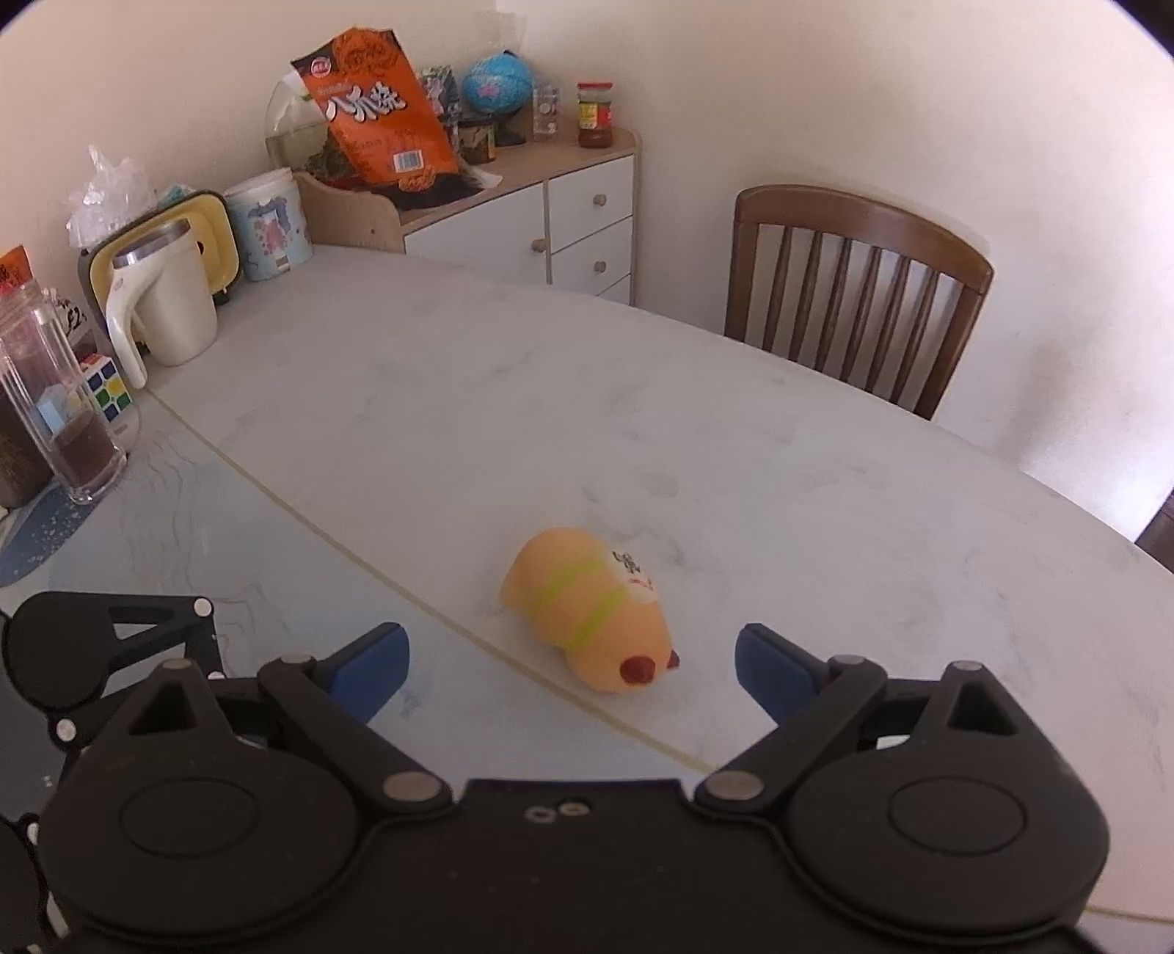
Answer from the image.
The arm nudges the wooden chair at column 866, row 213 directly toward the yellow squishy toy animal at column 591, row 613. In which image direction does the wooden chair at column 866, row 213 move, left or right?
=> Left
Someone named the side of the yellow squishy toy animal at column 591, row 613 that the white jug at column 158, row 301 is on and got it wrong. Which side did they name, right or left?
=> Right
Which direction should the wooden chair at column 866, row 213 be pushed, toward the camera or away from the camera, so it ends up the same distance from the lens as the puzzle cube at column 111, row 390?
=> Toward the camera
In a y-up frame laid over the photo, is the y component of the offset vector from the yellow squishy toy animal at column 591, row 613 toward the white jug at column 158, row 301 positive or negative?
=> Positive
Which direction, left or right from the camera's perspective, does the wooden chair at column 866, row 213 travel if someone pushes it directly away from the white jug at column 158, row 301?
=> Right
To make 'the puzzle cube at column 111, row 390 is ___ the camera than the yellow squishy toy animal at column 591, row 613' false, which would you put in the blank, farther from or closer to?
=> Closer to
